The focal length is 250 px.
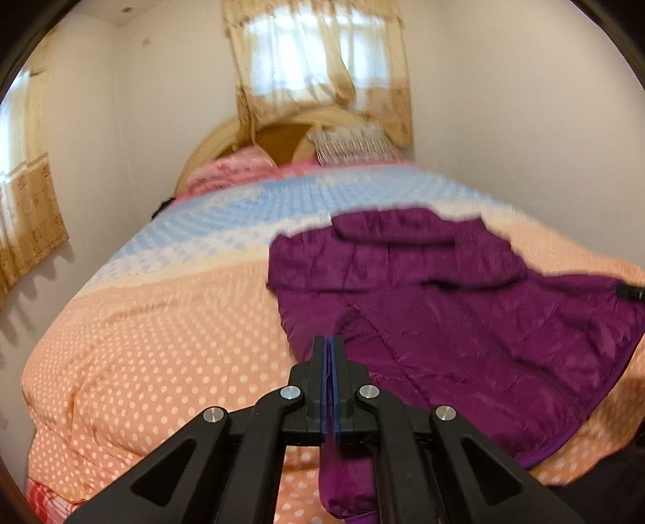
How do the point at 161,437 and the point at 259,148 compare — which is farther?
the point at 259,148

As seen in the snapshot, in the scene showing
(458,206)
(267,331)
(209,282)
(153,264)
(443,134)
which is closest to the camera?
(267,331)

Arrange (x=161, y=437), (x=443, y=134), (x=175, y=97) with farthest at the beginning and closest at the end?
(x=443, y=134)
(x=175, y=97)
(x=161, y=437)

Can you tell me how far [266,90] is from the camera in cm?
146.4

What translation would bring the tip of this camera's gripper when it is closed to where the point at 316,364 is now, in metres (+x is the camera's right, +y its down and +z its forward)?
(-0.003, -0.001, -0.039)

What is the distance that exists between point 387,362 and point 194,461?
0.230 metres

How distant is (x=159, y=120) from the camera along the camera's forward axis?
145.9 centimetres

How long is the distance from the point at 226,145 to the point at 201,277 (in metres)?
1.677

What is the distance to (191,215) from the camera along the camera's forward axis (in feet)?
3.158

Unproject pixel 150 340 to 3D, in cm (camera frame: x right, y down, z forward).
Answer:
(-28.5, 10.3, 32.2)

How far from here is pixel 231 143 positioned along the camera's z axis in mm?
1674

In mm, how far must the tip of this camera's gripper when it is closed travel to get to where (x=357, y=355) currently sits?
144

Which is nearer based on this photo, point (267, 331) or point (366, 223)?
point (267, 331)

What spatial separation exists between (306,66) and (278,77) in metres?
0.239

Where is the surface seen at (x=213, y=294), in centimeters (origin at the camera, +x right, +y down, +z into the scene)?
(-20.6, 3.1, 42.5)

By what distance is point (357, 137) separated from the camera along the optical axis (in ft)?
5.385

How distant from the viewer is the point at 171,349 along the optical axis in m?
0.307

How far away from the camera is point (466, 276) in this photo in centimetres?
34.8

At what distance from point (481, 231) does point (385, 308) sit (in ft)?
1.147

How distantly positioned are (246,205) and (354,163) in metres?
0.973

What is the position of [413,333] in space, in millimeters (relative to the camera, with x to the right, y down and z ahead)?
(105, 67, 276)

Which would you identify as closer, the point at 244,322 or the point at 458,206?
the point at 244,322

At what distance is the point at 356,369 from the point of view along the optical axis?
91 mm

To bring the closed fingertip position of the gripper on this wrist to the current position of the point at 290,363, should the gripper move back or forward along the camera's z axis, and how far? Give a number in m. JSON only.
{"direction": "forward", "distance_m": 0.153}

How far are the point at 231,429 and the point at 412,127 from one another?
7.649ft

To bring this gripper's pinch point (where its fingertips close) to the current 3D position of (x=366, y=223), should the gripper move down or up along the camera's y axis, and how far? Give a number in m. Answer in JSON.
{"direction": "up", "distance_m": 0.151}

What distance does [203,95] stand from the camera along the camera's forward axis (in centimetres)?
143.6
